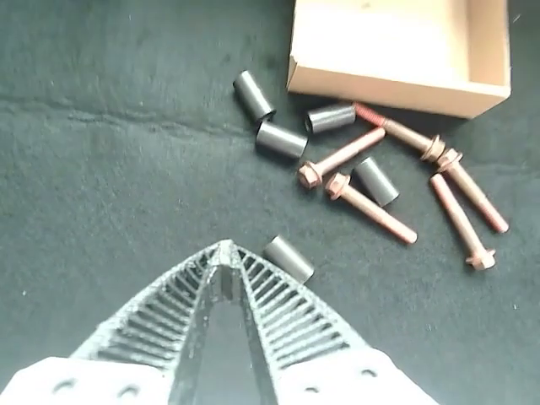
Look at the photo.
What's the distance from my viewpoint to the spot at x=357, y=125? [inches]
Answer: 10.9
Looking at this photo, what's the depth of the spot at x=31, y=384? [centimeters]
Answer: 7.0
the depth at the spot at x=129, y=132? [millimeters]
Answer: 256
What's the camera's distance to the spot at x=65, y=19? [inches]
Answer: 10.3
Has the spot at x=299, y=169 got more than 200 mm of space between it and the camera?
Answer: yes
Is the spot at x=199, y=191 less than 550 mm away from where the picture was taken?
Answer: yes
